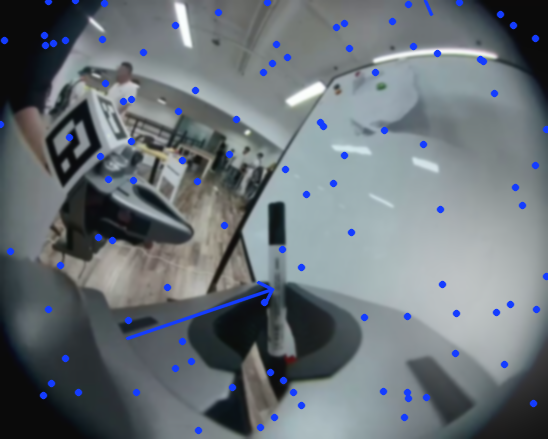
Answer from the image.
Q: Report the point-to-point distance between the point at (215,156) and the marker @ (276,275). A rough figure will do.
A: ~543 cm
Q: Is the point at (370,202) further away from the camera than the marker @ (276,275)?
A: yes
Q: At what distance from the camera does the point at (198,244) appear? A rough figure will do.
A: Its depth is about 147 cm.
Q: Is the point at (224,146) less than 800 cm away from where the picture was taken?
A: yes
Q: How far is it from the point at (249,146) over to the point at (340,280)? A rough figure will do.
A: approx 502 cm
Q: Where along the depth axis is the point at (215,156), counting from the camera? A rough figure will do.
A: Depth: 438 cm.
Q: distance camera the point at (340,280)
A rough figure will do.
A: It's roughly 18 cm from the lens.
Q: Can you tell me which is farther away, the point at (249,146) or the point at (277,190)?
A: The point at (249,146).
